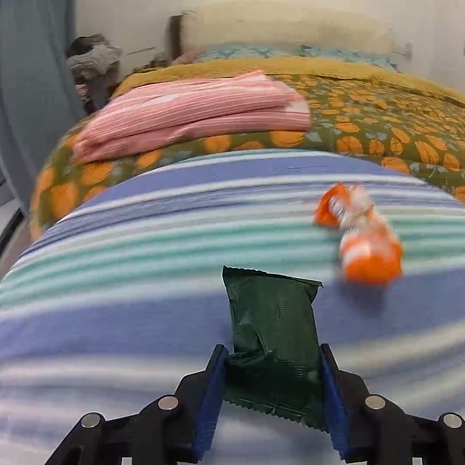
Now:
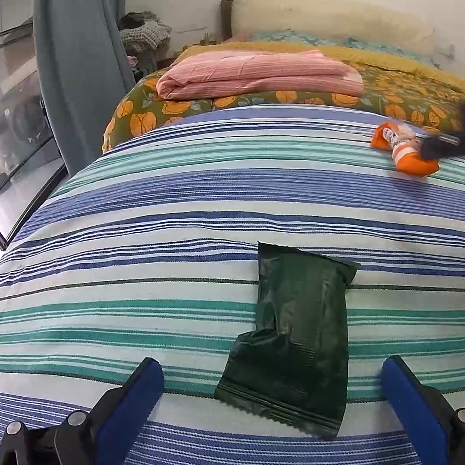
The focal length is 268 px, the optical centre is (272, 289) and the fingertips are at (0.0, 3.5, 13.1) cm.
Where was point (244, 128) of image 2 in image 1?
[159, 211]
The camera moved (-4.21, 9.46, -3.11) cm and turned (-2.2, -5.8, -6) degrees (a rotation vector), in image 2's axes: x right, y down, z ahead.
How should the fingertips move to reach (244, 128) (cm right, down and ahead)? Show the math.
Match in image 1: (159, 211)
Lens distortion: too large to triangulate
Depth ≈ 26.9 cm
Right of the camera ≈ -3.3 cm
Down from the camera ≈ -18.8 cm
Offset = (right, down, depth) - fingertips = (-3.3, -18.8, 26.9) - (0.0, 3.5, 13.1) = (-3.3, -22.3, 13.8) cm
Between the fingers? no
